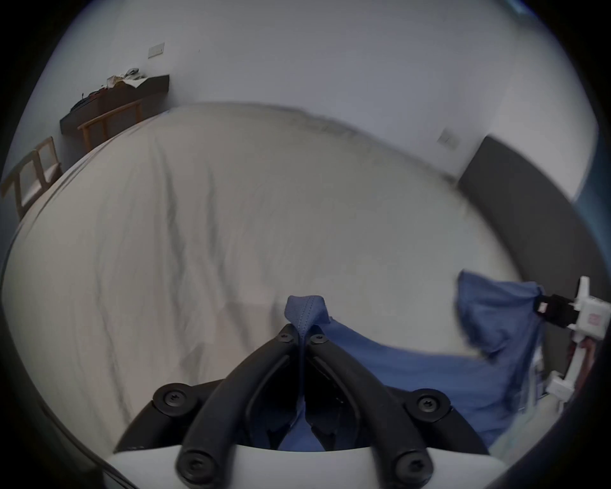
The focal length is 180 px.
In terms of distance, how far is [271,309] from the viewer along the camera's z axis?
0.174 metres

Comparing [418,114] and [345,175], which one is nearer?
[345,175]

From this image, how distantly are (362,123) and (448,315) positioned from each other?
1125 millimetres

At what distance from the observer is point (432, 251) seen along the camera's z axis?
312 mm

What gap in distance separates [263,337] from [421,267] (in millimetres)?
271

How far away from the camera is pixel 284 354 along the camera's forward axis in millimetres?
74

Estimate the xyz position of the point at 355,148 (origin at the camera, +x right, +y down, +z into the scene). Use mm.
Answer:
(182, -358, 590)

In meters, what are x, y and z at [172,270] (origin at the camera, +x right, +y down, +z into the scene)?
(-0.149, 0.028, 0.166)

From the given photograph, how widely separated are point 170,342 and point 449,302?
0.395 meters

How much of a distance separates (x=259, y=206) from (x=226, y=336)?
18.6 cm

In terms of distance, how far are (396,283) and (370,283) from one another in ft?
0.154

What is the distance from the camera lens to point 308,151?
45.1cm

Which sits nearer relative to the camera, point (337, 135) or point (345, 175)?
point (345, 175)

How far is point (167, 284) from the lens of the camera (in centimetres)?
15.5

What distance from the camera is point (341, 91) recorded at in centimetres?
79.4

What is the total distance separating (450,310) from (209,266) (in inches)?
14.34

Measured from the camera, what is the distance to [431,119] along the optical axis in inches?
30.94

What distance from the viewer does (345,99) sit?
83.2 cm

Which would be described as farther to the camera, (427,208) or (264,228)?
(427,208)

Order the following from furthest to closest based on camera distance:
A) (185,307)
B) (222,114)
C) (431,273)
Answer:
(222,114)
(431,273)
(185,307)

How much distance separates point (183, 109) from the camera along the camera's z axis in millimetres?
641

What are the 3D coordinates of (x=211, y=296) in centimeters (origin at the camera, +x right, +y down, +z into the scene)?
(-9.6, 5.2, 16.4)

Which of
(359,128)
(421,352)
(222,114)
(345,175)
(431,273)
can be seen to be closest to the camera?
(421,352)
